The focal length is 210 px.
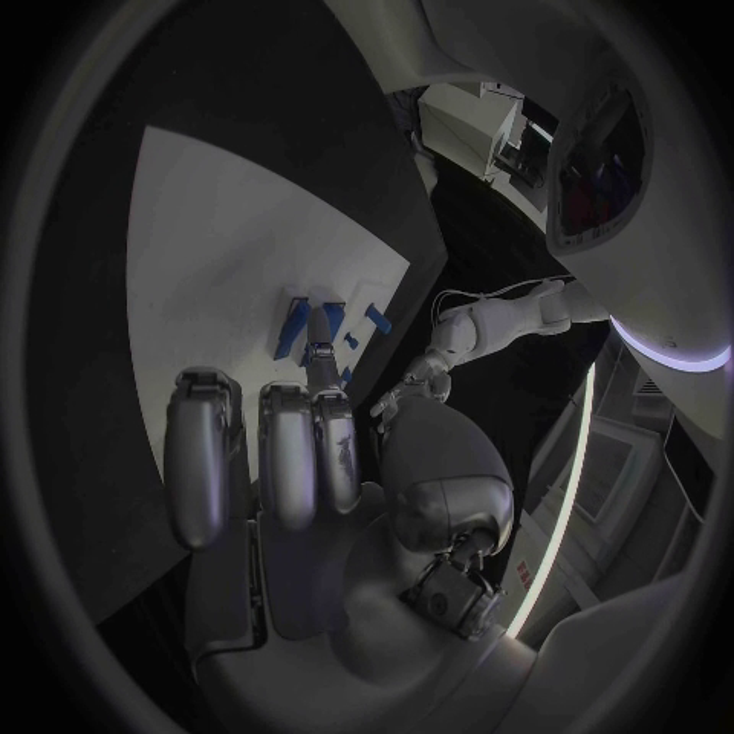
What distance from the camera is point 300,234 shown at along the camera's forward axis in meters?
0.141

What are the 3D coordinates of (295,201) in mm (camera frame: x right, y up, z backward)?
(-46, 91, -121)

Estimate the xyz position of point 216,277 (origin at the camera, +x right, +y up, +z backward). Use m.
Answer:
(-0.090, 0.044, -0.104)

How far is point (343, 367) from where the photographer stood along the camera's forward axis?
1.264 ft

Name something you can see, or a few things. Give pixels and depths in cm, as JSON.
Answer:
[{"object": "blue block", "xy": [298, 324], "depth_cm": 16.7}]

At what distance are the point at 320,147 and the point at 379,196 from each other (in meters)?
0.098

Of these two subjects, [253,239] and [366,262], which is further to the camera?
[366,262]

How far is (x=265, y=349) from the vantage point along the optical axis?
180 millimetres

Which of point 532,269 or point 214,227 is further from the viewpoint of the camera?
point 532,269

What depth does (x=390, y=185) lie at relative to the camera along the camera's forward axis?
7.56 inches

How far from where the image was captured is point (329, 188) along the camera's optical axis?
0.448 feet

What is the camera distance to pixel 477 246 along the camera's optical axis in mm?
1074

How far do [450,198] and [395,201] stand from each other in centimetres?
125.0

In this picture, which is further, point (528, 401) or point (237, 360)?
point (528, 401)

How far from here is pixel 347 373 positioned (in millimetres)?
383

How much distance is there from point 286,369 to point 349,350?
15.4 centimetres

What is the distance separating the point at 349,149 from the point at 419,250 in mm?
291

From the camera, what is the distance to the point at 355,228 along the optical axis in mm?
190
